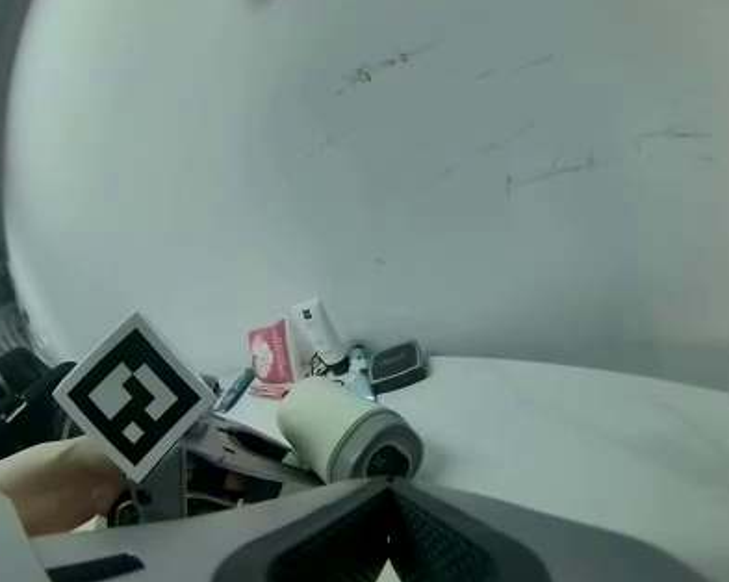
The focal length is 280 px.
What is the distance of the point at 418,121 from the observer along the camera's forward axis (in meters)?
0.257

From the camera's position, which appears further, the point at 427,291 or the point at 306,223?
the point at 306,223

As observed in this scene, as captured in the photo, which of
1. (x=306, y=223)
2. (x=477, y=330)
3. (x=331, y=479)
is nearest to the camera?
(x=331, y=479)

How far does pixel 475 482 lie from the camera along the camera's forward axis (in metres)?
0.162

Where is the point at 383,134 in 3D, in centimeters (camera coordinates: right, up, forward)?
(1.7, 16.0, 27.5)

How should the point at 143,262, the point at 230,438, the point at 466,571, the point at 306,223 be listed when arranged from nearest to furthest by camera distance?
the point at 466,571, the point at 230,438, the point at 306,223, the point at 143,262

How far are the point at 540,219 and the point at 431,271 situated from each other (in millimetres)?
125

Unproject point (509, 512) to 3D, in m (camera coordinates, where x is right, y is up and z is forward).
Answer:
(0.044, -0.066, 0.062)

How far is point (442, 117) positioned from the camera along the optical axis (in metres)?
0.248

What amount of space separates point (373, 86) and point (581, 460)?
1.211 feet

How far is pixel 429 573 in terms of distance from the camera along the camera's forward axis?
0.195 ft

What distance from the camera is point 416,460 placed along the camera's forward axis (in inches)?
6.41

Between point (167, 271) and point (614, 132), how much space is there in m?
0.694

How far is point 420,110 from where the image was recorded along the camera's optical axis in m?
0.253

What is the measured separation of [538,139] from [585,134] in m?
0.044

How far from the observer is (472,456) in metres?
0.183

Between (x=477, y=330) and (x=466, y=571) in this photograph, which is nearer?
(x=466, y=571)

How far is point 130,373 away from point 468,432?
24.2cm

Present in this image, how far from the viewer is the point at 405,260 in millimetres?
318

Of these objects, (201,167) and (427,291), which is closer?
(427,291)

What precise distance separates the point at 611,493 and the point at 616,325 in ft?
0.658

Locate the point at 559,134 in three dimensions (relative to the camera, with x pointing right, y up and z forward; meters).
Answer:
(0.170, 0.150, 0.211)

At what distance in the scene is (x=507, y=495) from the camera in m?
0.142
